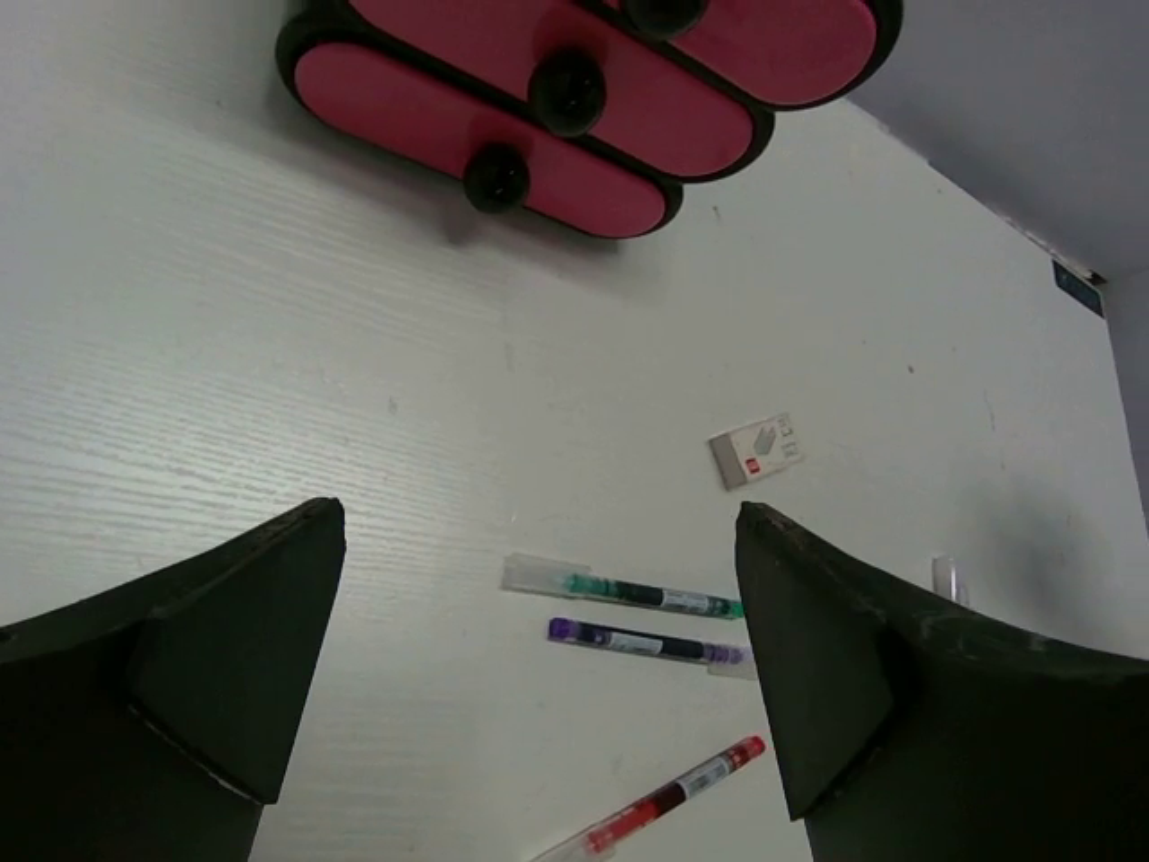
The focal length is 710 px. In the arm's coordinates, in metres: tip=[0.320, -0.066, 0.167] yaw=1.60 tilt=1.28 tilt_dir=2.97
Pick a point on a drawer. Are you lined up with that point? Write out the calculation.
Drawer: at (368, 94)
Spot straight below the gripper: (326, 590)
Gap right in the image ~ -0.018 m, after correcting for the viewing angle (in raw pixels, the point is right of the landing spot)
Gap up in the image ~ 0.194 m
Image right, in the arm's axes = (cos(yaw), sin(yaw)) = (cos(1.60), sin(1.60)) = (-0.029, 1.000)
Image up, in the arm's axes = (-sin(yaw), cos(yaw)) = (-1.000, -0.029)
Move = gap right * image right + gap up * image up = -0.018 * (-0.029, 1.000) + 0.194 * (-1.000, -0.029) = (-0.193, -0.024) m
New position = tip + move = (0.320, -0.066) + (-0.193, -0.024) = (0.127, -0.090) m
Distance to move = sqrt((-0.193)**2 + (-0.024)**2) = 0.194 m
Lined up (within 0.02 m)? 0.194 >= 0.02, so no
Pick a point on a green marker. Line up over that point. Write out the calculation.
Green marker: at (541, 575)
Spot straight below the gripper: (326, 590)
Gap right in the image ~ 0.091 m
Gap up in the image ~ 0.011 m
Image right, in the arm's axes = (cos(yaw), sin(yaw)) = (cos(1.60), sin(1.60)) = (-0.029, 1.000)
Image up, in the arm's axes = (-sin(yaw), cos(yaw)) = (-1.000, -0.029)
Move = gap right * image right + gap up * image up = 0.091 * (-0.029, 1.000) + 0.011 * (-1.000, -0.029) = (-0.014, 0.091) m
New position = tip + move = (0.320, -0.066) + (-0.014, 0.091) = (0.306, 0.025) m
Distance to move = sqrt((-0.014)**2 + 0.091**2) = 0.092 m
Already lined up (within 0.02 m)? 0.092 >= 0.02, so no
